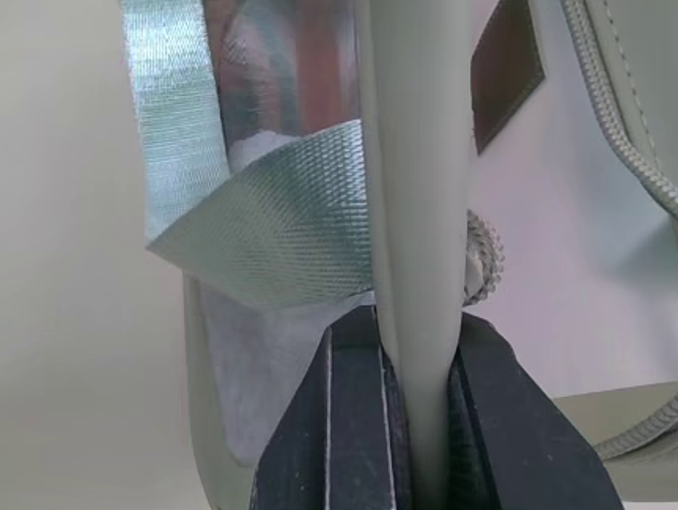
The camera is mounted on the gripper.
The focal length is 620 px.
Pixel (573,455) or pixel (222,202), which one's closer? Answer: pixel (573,455)
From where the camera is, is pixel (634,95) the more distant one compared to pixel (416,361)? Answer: yep
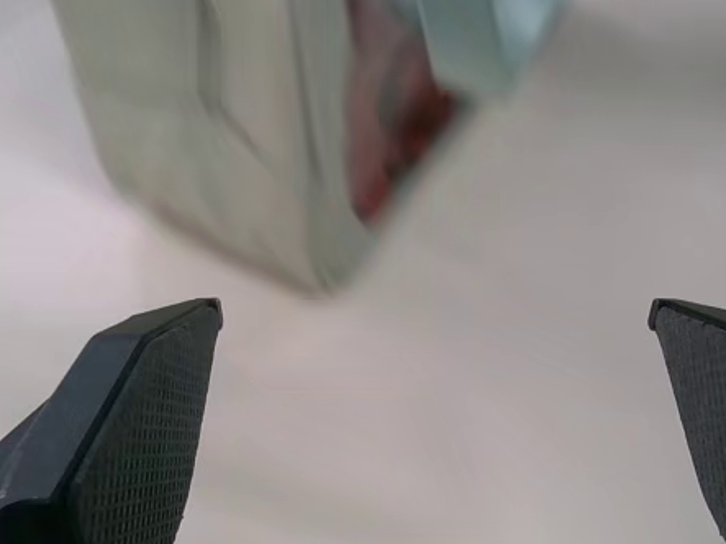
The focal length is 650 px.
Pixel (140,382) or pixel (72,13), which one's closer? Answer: pixel (140,382)
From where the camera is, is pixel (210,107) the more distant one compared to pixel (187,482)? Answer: yep
